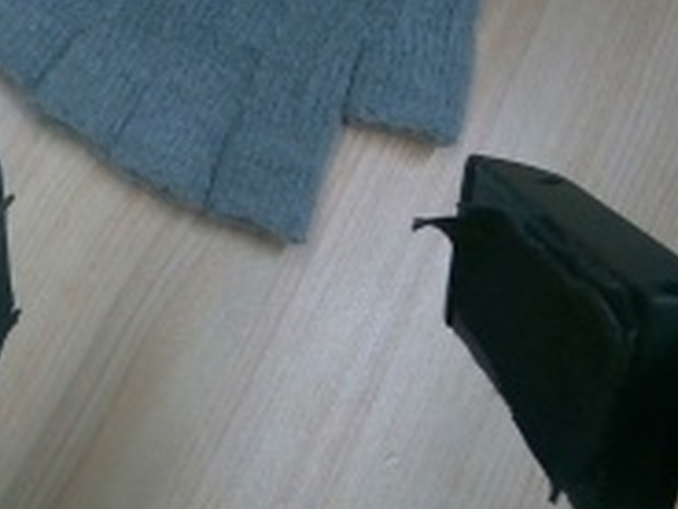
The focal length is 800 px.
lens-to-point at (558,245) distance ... 93 millimeters
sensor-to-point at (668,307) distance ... 80 millimeters
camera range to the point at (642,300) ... 81 millimeters
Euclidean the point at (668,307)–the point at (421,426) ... 119 millimeters
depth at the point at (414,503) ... 189 millimeters
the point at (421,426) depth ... 193 millimeters
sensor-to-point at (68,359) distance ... 169 millimeters
